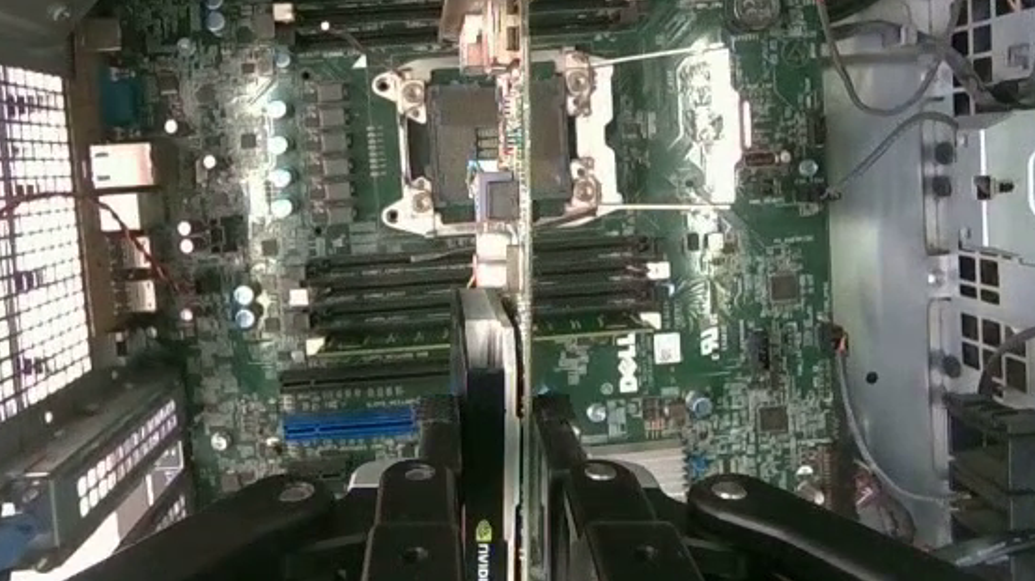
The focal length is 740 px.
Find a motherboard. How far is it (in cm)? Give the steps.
Location: (329, 152)
Opposite edges: (147, 231), (823, 206)
Span in the image = √((823 - 147)² + (231 - 206)²) = 676 px
Real span ≈ 29.0 cm
Distance from the camera = focal length × real span / span in the image = 740 × 29.0 / 676 = 31.7 cm
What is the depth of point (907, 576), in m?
0.082
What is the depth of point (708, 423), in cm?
32.4
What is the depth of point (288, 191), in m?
0.314
